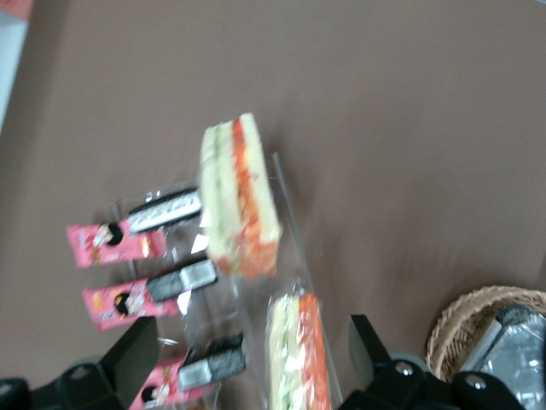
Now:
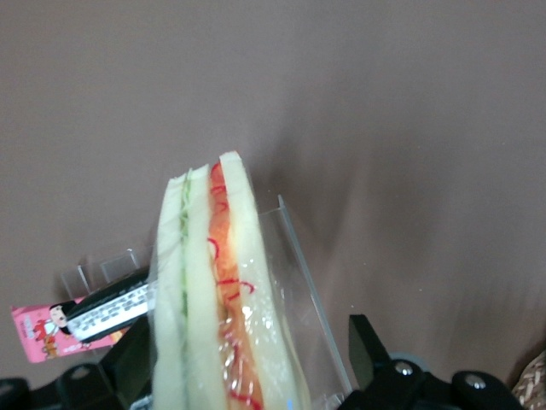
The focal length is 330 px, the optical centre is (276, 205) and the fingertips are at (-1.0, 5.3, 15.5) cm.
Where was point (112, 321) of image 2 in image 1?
[158, 218]
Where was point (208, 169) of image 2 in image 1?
[232, 122]
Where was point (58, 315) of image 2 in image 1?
[105, 230]
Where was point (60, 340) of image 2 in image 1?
[104, 250]
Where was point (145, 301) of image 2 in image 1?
[183, 207]
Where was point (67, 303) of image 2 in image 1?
[112, 222]
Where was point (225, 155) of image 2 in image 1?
[243, 115]
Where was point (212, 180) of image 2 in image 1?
[235, 127]
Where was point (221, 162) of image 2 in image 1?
[240, 119]
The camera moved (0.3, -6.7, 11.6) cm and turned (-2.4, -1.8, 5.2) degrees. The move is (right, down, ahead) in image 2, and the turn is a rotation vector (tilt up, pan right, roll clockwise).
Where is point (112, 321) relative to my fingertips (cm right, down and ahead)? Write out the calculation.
Same point in image 1: (158, 218)
Lens distortion: small
Without the rotation = (158, 218) rotated by (2.4, 1.8, -5.2) degrees = (171, 214)
Shift in y = 214 - 321 = -107 px
Pixels from centre = 214 - 205 = 9 px
Depth = (focal length * move down - pixels from centre * move ahead) / shift = (330 * (-6.7) - 9 * 11.6) / (-107) = (-2211 - 104.4) / (-107) = -2315.4 / (-107) = 21.6 cm
Right of the camera ≈ -10.9 cm
Down from the camera ≈ 7.7 cm
From the fingertips = (right, down, depth) - fingertips = (-10.9, 7.7, 21.6) - (-1.0, 5.3, 15.5) = (-9.9, 2.4, 6.1) cm
Would closing now pinch that exact spot? no
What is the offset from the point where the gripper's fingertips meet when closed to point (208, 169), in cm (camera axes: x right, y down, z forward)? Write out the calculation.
Same point in image 1: (232, 122)
Lens distortion: small
Without the rotation = (232, 122) rotated by (2.4, 1.8, -5.2) degrees = (234, 111)
Shift in y = 111 - 169 = -58 px
Pixels from centre = 111 - 205 = -94 px
Depth = (focal length * move down - pixels from centre * move ahead) / shift = (330 * (-6.7) - (-94) * 11.6) / (-58) = (-2211 - (-1090.4)) / (-58) = -1120.6 / (-58) = 19.3 cm
Right of the camera = (x - centre x) * depth / focal length = (208 - 276) * 19.3 / 330 = -4.0 cm
Down from the camera = (y - centre y) * depth / focal length = (169 - 205) * 19.3 / 330 = -2.1 cm
From the fingertips = (right, down, depth) - fingertips = (-4.0, -2.1, 19.3) - (-1.0, 5.3, 15.5) = (-3.0, -7.4, 3.8) cm
Would closing now pinch that exact spot? no
